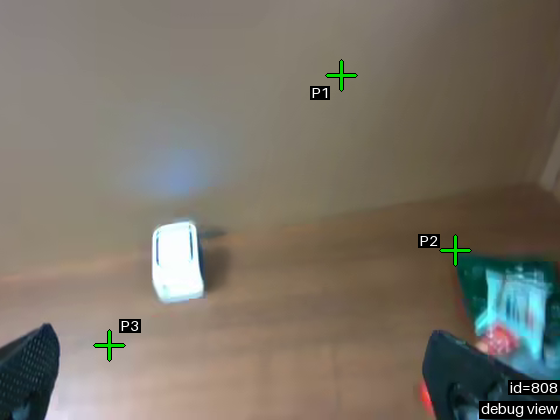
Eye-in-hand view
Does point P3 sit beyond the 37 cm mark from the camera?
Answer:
yes
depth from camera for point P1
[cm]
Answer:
around 63.2 cm
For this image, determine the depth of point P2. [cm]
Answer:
around 72.3 cm
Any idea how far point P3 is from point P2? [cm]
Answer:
around 65.0 cm
